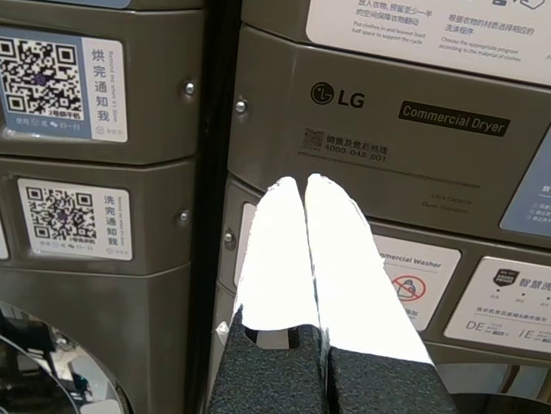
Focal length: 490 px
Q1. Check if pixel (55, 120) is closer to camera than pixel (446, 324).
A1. yes

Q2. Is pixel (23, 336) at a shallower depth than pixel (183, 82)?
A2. no

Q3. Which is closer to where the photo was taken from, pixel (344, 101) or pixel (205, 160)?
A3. pixel (344, 101)

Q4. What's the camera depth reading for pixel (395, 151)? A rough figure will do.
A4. 15 inches

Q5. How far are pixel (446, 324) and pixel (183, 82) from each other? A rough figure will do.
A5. 13 inches

